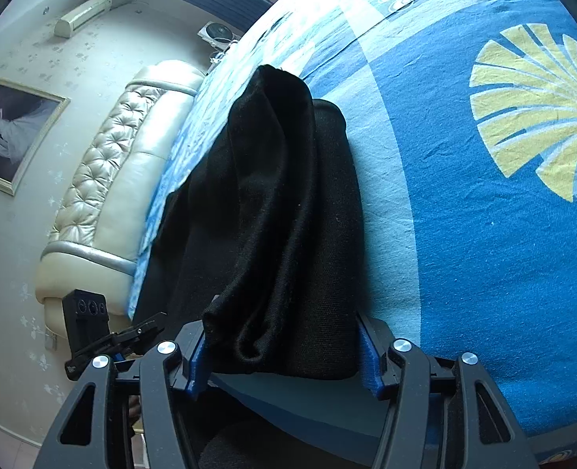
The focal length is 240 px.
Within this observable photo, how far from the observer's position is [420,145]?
106 millimetres

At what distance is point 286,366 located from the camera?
0.09 metres

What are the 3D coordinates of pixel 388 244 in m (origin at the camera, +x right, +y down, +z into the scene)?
(0.047, 0.004, 0.108)

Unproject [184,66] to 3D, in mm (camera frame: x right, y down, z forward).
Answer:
(-787, -1297, 1403)

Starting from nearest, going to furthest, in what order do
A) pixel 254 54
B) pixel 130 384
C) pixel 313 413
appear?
pixel 130 384, pixel 313 413, pixel 254 54

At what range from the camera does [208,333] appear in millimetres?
87

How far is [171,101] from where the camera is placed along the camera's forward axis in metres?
1.28

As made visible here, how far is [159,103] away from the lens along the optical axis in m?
1.24

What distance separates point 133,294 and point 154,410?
998 millimetres

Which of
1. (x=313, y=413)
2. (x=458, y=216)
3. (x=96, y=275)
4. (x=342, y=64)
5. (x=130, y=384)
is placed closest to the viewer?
(x=130, y=384)

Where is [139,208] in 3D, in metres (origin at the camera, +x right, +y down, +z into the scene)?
(-0.739, -0.132, 1.037)

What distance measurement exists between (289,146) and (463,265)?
95 millimetres

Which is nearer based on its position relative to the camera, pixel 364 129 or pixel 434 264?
pixel 434 264

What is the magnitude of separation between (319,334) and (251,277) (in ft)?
0.12

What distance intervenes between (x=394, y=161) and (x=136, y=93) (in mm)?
1790

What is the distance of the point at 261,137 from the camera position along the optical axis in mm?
120

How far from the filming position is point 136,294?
0.77m

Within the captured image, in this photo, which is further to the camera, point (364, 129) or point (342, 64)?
point (342, 64)

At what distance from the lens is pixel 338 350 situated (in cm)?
8.4

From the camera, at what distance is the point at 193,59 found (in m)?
1.78

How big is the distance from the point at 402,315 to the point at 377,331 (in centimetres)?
1.7

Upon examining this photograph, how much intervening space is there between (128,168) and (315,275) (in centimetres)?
134.9

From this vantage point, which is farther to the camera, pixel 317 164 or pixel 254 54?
pixel 254 54
